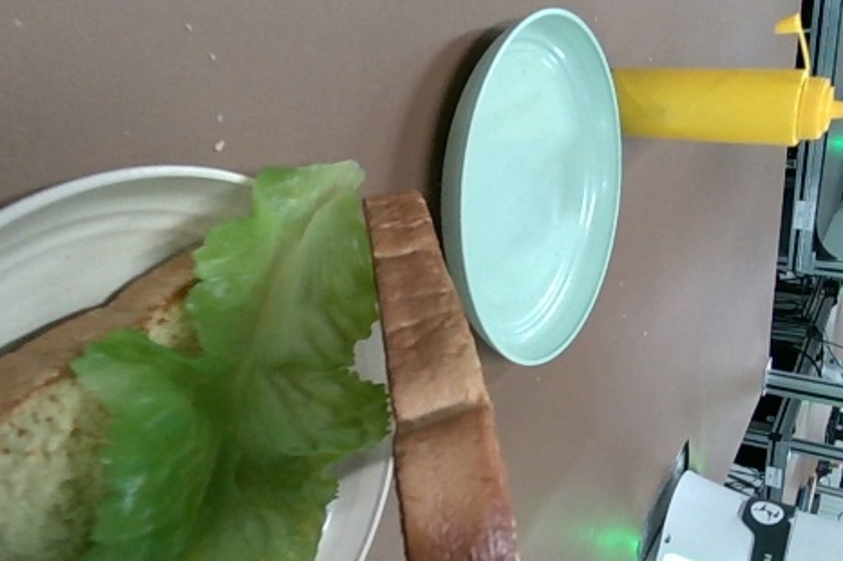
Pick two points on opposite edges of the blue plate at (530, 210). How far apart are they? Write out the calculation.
Physical size: about 19.5 cm
Edges: (530, 17), (530, 364)
Size in pixels = 364 - 17 = 347 px
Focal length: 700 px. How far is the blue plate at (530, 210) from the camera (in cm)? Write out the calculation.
Distance from the camera = focal length * physical size / size in pixels = 700 * 19.5 / 347 = 39.3 cm
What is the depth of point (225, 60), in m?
0.237
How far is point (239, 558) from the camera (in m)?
0.195
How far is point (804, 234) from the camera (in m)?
2.012
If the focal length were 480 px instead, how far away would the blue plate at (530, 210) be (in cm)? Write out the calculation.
Distance from the camera = focal length * physical size / size in pixels = 480 * 19.5 / 347 = 27.0 cm
